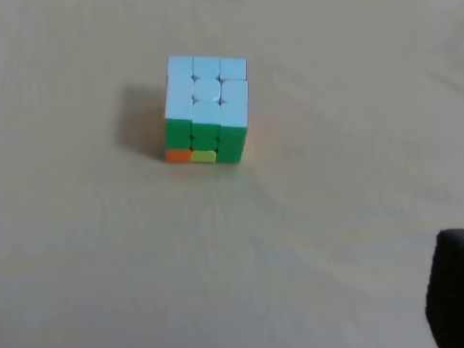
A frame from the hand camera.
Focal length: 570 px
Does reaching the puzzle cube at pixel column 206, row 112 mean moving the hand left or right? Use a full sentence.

From the hand's current position, the puzzle cube at pixel column 206, row 112 is to the right.

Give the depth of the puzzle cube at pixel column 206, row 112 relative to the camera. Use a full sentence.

Relative to the camera, the puzzle cube at pixel column 206, row 112 sits at a depth of 31.3 centimetres.

